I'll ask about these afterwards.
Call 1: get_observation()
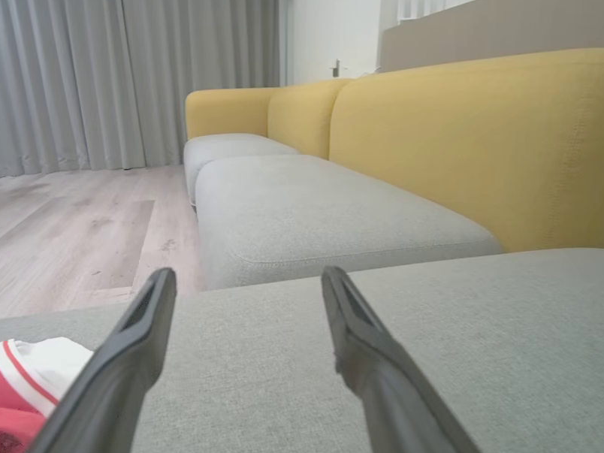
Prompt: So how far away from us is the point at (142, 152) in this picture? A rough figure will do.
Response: ~3.3 m

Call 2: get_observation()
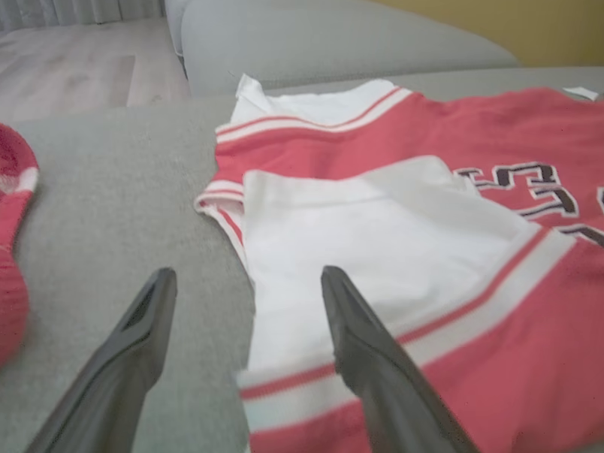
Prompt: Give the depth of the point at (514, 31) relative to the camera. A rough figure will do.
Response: ~0.8 m

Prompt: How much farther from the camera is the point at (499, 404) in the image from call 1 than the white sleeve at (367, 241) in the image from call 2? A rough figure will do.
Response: 0.1 m

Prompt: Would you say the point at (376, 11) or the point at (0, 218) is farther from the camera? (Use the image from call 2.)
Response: the point at (376, 11)

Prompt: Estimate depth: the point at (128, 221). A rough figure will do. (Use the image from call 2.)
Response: ~0.2 m

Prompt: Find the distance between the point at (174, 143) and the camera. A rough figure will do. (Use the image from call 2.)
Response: ~0.3 m

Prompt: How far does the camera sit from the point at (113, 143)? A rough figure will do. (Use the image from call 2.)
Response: ~0.3 m

